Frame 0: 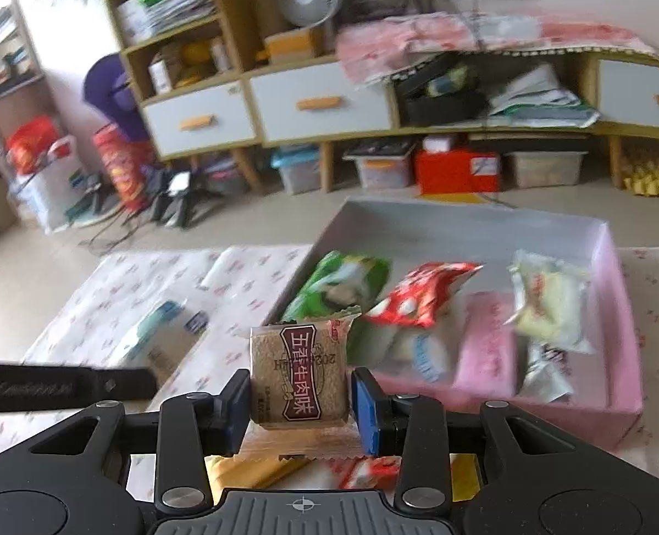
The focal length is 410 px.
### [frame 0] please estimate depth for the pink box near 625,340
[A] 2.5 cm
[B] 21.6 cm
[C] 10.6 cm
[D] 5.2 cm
[B] 21.6 cm

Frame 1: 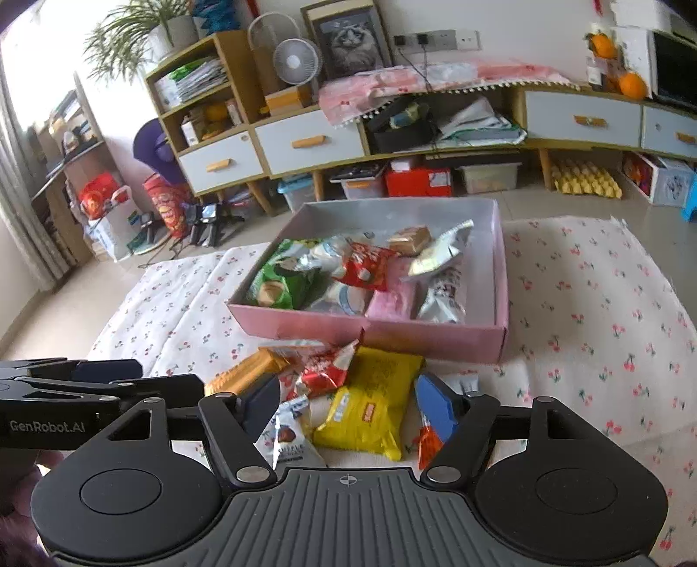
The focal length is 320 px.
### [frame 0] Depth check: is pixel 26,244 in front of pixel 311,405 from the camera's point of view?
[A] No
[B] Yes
[A] No

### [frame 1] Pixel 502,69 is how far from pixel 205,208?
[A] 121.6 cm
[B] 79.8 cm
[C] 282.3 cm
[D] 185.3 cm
[A] 121.6 cm

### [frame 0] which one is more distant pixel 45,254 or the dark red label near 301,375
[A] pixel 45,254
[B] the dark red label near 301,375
[A] pixel 45,254

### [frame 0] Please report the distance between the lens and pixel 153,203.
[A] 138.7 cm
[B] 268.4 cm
[A] 138.7 cm

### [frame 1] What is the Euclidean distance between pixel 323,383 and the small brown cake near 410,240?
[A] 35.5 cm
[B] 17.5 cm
[B] 17.5 cm

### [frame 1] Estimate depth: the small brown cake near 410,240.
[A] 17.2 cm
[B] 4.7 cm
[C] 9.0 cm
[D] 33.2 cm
[D] 33.2 cm

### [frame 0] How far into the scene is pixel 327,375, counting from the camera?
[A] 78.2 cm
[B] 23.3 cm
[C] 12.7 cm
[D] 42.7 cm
[C] 12.7 cm

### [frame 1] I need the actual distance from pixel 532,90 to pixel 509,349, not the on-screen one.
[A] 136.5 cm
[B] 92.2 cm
[B] 92.2 cm

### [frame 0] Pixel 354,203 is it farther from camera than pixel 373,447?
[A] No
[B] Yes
[B] Yes

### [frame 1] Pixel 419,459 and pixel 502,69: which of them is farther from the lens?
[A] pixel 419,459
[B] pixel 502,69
[B] pixel 502,69

